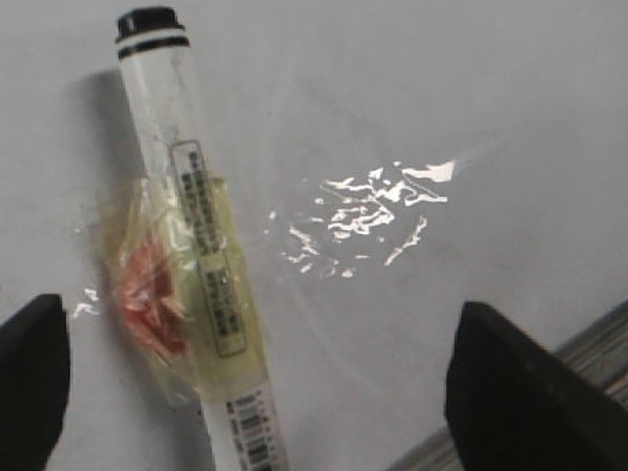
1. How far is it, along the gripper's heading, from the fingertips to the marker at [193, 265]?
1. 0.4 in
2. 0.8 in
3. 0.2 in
2
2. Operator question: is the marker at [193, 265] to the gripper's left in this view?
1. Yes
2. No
1
